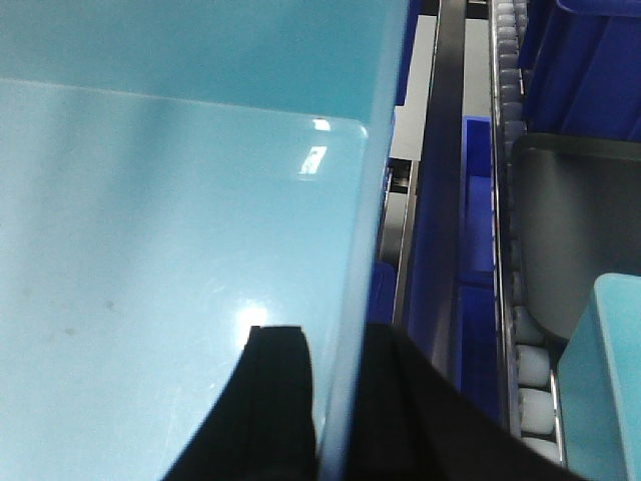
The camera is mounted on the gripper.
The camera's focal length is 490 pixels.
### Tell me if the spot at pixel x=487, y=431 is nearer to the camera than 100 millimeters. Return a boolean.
True

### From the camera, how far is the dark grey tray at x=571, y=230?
465 millimeters

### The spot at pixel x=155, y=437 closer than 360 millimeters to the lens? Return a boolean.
True

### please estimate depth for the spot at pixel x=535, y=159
527 millimeters

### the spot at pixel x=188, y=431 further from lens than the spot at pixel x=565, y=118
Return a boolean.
False

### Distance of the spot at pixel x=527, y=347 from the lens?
397 millimeters

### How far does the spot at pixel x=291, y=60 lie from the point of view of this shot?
216 millimeters

